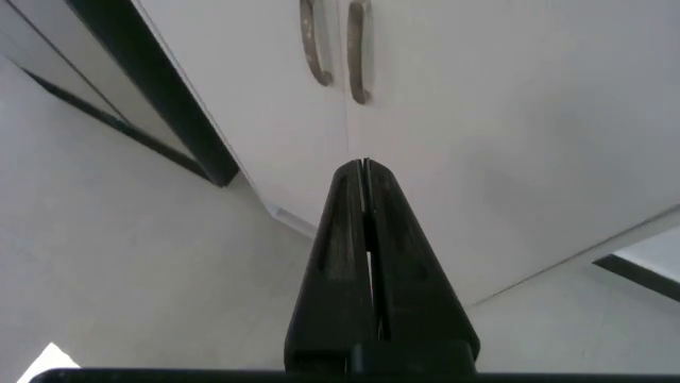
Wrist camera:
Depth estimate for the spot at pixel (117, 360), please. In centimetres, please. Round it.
87 cm
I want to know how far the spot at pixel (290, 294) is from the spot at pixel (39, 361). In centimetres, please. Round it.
68 cm
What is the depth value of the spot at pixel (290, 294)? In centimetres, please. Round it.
87 cm
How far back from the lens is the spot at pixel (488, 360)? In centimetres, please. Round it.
75 cm
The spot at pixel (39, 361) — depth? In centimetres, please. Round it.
90 cm
